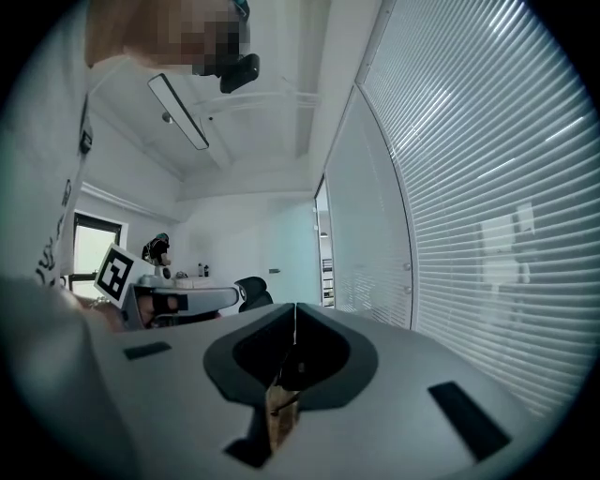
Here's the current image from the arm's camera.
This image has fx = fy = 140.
Query: Tell me the distance from the viewpoint to the surface at (424, 295). Answer in feet.
Result: 1.4 ft.
Query: Tell me the distance from the viewpoint to the surface at (279, 296). Answer in feet.
Result: 7.8 ft.
Query: Tell me the distance from the viewpoint to the surface at (293, 215). Answer in feet.
Result: 8.7 ft.
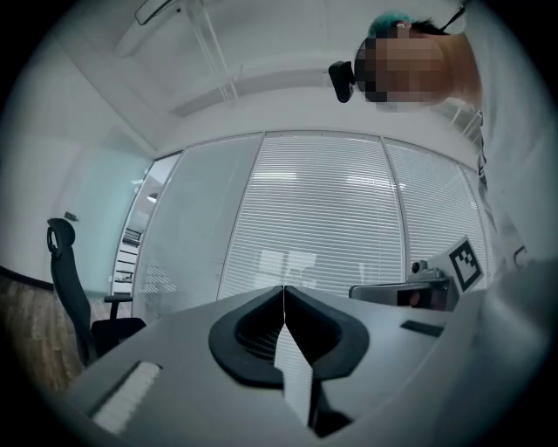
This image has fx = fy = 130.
Query: Tell me the distance from the viewpoint to the surface at (372, 270). Answer in feet.
Result: 2.0 ft.
Query: Tell me the distance from the viewpoint to the surface at (262, 127). Answer in feet.
Result: 3.7 ft.
Query: Tell me the distance from the viewpoint to the surface at (350, 118). Answer in feet.
Result: 3.2 ft.
